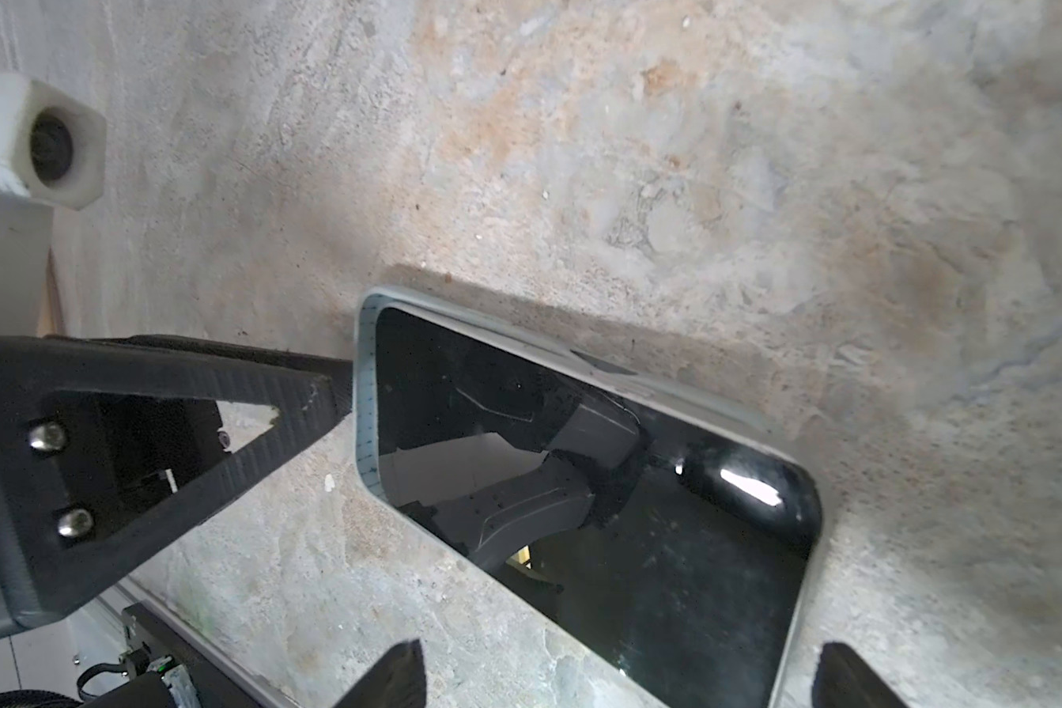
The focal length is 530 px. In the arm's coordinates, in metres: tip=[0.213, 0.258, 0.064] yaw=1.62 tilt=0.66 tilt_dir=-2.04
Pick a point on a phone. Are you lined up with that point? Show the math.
Phone: pixel (628, 497)
Where the gripper would land if lowered vertically: (685, 586)
Gap right in the image ≈ -0.015 m
Gap up in the image ≈ 0.017 m
Image right, in the arm's axes = (cos(yaw), sin(yaw)) = (cos(1.62), sin(1.62)) = (-0.049, 0.999)
Image up, in the arm's axes = (-sin(yaw), cos(yaw)) = (-0.999, -0.049)
Move = gap right × image right + gap up × image up = -0.015 × (-0.049, 0.999) + 0.017 × (-0.999, -0.049) = (-0.016, -0.016) m
Goal = tip + move = (0.213, 0.258) + (-0.016, -0.016) = (0.197, 0.242) m
Distance to move = √((-0.016)² + (-0.016)²) = 0.023 m
Lined up (within 0.02 m)? 0.023 ≥ 0.02, so no
